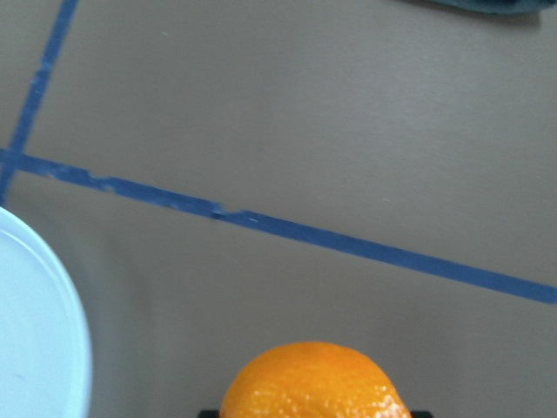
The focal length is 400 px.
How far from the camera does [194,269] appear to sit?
0.227 m

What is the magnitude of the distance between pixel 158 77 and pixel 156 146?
1.79 inches

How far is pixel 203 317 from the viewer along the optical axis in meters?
0.222

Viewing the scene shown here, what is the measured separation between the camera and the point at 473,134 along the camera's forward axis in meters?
0.243

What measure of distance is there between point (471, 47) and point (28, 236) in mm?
283

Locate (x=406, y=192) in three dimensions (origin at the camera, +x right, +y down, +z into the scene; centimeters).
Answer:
(7.4, -0.9, 23.5)

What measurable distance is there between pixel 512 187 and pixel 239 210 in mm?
160

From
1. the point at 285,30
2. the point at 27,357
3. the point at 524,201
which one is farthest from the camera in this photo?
the point at 285,30

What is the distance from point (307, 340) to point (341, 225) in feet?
0.220

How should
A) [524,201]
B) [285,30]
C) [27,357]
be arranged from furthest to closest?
1. [285,30]
2. [524,201]
3. [27,357]

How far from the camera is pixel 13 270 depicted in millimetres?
221

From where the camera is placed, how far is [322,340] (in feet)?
0.723

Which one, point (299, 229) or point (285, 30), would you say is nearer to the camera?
point (299, 229)

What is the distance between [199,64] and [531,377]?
262 millimetres

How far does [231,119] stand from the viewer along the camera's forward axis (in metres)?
0.244

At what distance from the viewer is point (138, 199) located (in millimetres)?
235

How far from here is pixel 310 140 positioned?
242 millimetres

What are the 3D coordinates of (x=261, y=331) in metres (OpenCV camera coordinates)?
(-0.010, 0.068, 0.220)

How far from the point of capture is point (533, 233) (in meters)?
0.231

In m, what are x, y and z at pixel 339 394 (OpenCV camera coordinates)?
(0.021, 0.065, 0.139)

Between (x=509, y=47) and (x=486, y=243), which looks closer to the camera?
(x=486, y=243)

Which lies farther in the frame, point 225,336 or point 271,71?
point 271,71

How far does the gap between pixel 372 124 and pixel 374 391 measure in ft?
0.505
